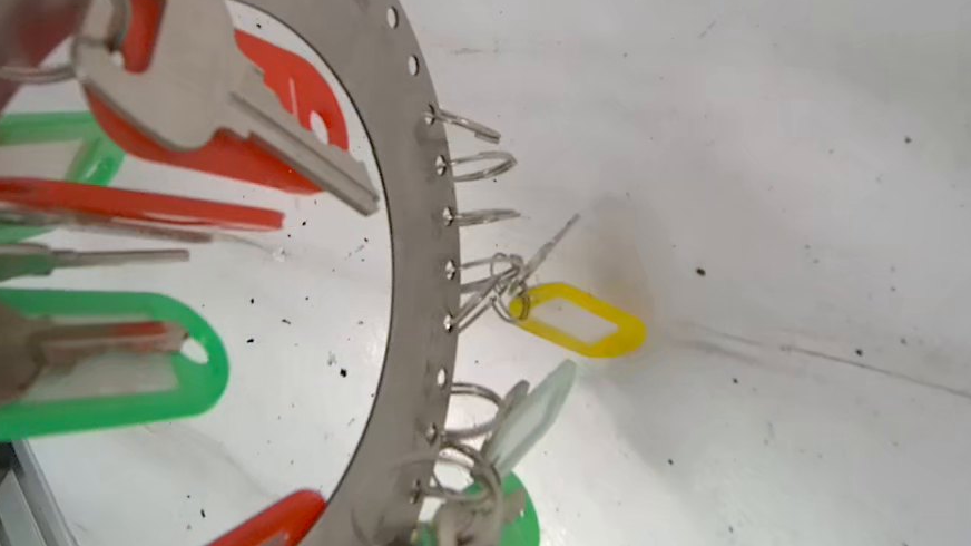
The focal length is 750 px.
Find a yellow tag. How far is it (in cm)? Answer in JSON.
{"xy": [624, 341], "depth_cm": 23.0}
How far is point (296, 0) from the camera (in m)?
0.12
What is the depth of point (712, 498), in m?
0.21
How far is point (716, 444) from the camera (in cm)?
21.4
